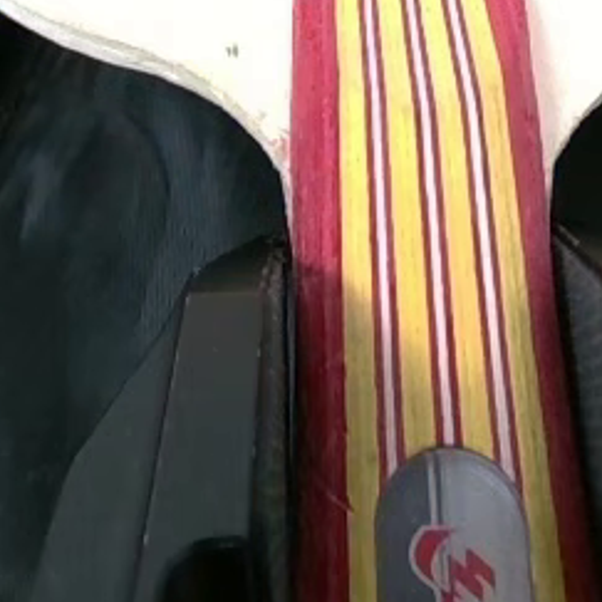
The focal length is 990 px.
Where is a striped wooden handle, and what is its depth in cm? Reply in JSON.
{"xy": [422, 328], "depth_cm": 8.1}
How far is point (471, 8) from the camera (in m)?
0.102
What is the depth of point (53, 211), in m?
0.144
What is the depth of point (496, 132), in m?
0.093
